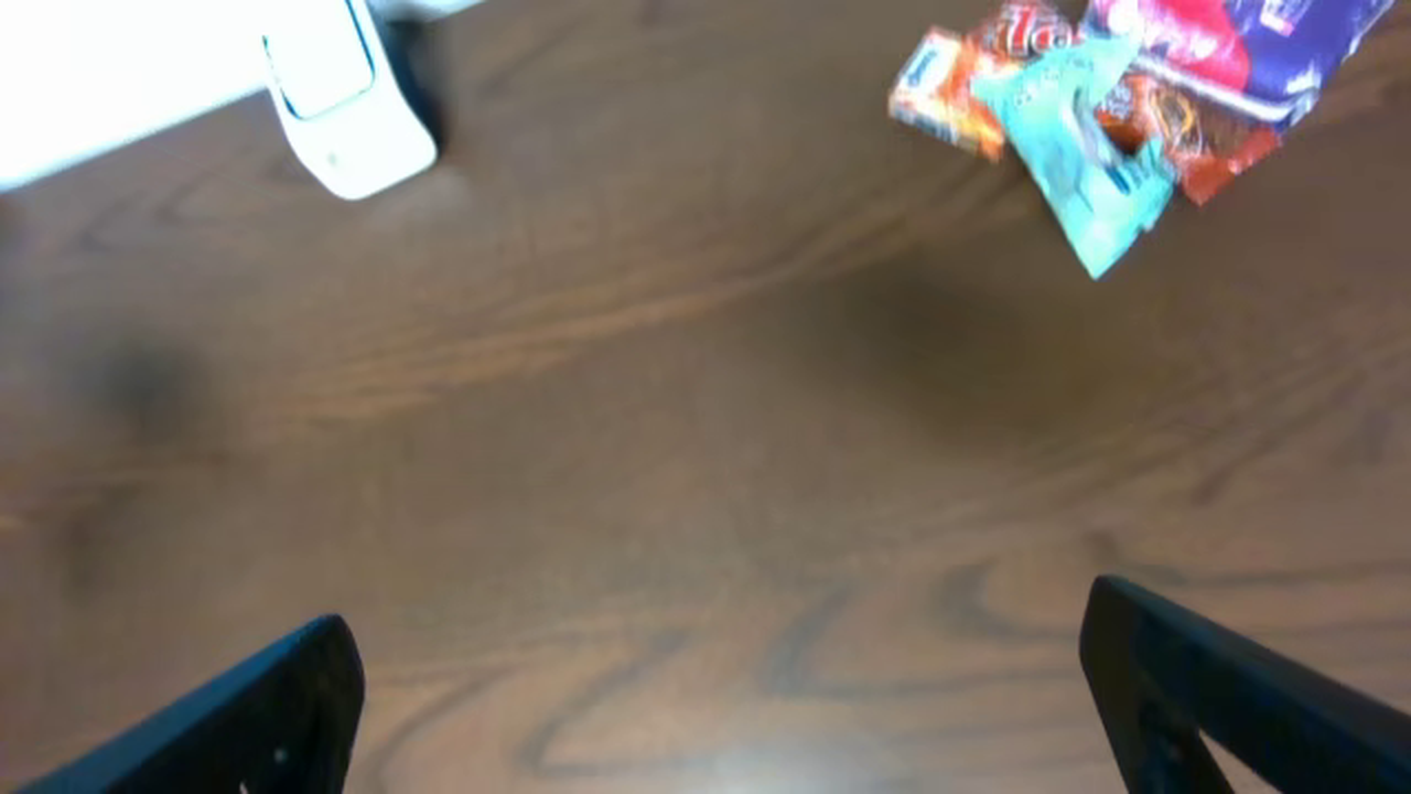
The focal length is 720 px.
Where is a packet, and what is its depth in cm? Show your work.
Location: (1110, 188)
Edge pixels: (1047, 53), (1154, 222)
Apparent span = sqrt((1154 - 1047)^2 + (222 - 53)^2) = 200 px
True span ≈ 10.7 cm
Depth = focal length * true span / apparent span = 720 * 10.7 / 200 = 38.5 cm
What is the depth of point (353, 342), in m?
0.50
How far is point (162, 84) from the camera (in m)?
0.59
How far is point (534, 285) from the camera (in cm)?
47.6
